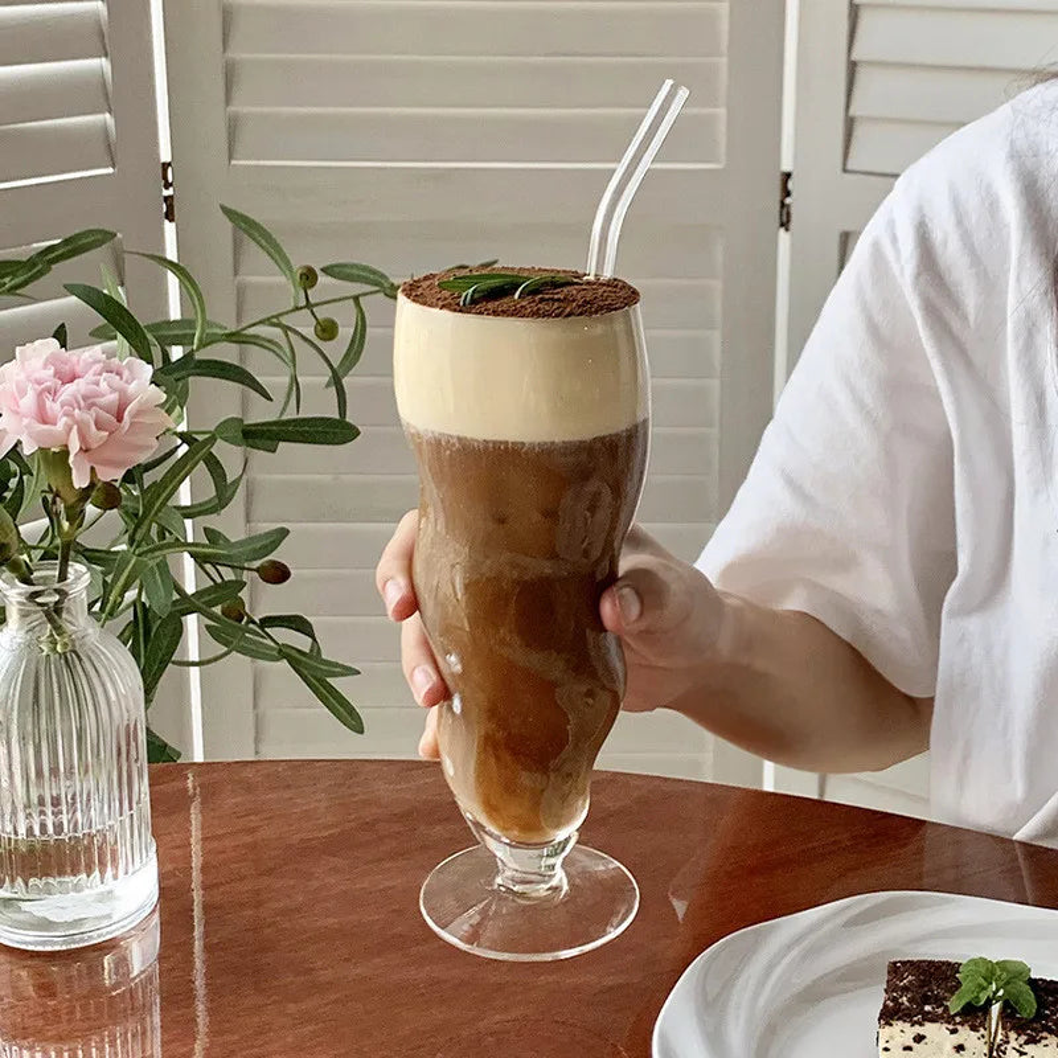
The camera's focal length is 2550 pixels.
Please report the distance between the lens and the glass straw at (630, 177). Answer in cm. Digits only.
78.6
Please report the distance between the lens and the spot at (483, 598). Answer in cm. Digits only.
77.9
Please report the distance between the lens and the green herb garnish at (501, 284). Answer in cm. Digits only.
75.4
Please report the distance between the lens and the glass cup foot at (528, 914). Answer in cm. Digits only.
81.6
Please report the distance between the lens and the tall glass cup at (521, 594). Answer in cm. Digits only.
77.4
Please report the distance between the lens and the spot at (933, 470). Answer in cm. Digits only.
105.7
